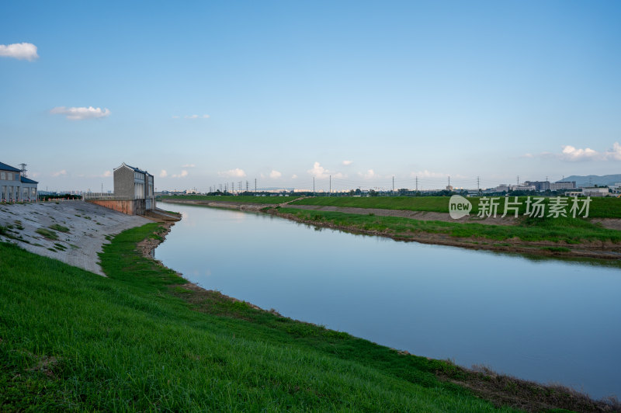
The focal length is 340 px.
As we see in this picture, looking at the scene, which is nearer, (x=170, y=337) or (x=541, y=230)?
(x=170, y=337)

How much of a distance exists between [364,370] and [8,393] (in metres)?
5.19

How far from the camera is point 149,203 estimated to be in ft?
194

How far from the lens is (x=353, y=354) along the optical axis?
8492mm

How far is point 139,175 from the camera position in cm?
5325

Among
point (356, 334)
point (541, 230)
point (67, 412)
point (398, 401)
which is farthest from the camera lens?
point (541, 230)

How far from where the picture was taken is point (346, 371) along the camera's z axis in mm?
5965

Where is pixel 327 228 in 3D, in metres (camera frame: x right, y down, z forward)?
(2.35, 2.98, 45.88)

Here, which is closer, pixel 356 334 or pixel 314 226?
pixel 356 334

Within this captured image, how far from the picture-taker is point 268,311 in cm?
1204

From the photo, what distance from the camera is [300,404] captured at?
3883mm

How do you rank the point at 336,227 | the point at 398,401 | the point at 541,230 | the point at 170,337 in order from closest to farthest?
1. the point at 398,401
2. the point at 170,337
3. the point at 541,230
4. the point at 336,227

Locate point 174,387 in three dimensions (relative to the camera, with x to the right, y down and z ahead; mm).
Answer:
(-1457, 1939, 3643)

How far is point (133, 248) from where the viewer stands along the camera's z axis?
24156 mm

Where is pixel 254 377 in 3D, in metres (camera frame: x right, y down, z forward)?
(-0.70, 2.17, 4.31)

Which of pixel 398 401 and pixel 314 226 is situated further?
pixel 314 226

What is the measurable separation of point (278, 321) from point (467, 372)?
559 centimetres

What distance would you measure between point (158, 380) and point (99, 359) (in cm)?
83

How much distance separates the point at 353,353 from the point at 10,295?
7.09 m

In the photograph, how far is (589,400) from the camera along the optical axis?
6.75 metres

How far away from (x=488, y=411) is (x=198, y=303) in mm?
9962

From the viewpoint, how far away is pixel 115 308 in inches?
265

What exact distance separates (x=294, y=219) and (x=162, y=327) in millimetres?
53465
